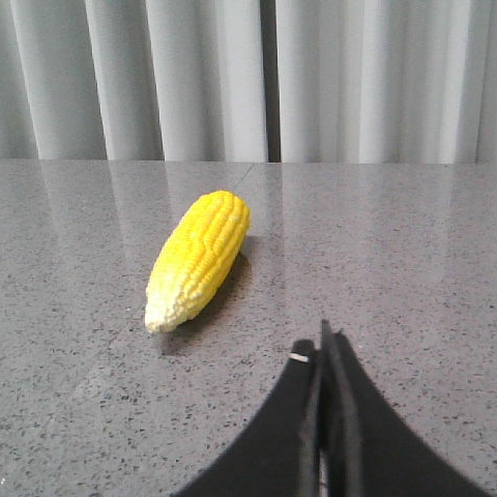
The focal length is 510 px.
Lateral offset, tool tip to the corn seen at (198, 254)? Roughly is fine. Write numbers in words.
left seventy-nine millimetres

After a 300 millimetres push forward along its pointing axis, is the end effector still shy of the corn seen at (198, 254)? Answer yes or no.
no

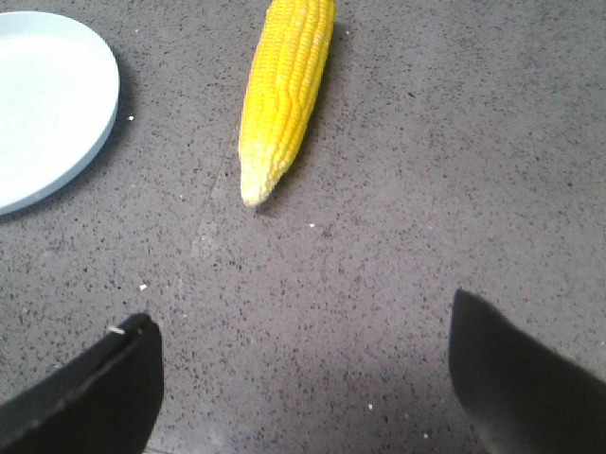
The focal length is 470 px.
Lateral offset, tool tip to the plate seen at (60, 79)? Roughly is fine. Write numbers in words.
left one hundred eighty-eight millimetres

After a 140 millimetres push forward along its pointing axis, is the end effector still shy of the corn seen at (291, 52)? Answer yes or no.
yes

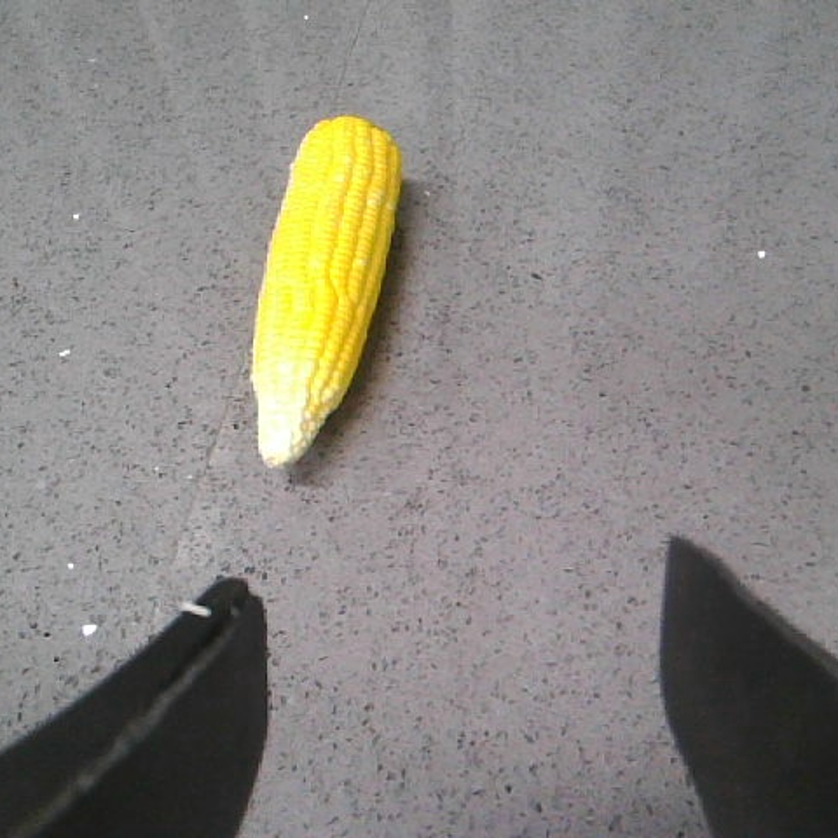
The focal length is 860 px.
Lateral offset, tool tip to the corn seen at (327, 254)? Roughly is fine. Write numbers in words.
left fifty-five millimetres

After a 110 millimetres push forward along its pointing axis, is the end effector still shy of the corn seen at (327, 254)? Answer yes or no.
yes

